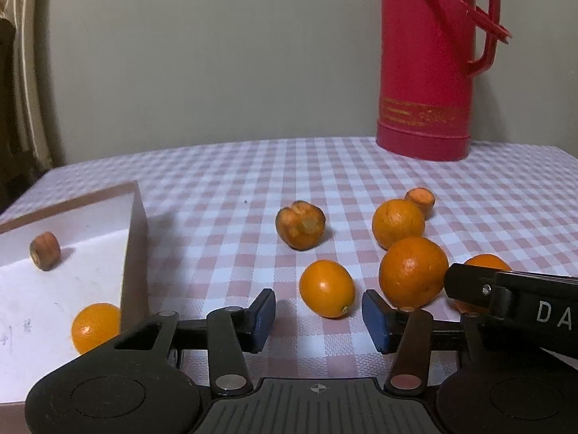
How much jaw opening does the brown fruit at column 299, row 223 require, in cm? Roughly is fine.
4
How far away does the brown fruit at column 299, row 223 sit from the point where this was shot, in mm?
209
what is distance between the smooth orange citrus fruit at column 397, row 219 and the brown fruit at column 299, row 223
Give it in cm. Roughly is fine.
7
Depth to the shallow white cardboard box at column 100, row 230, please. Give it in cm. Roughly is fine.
22
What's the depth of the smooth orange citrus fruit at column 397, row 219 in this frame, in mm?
199
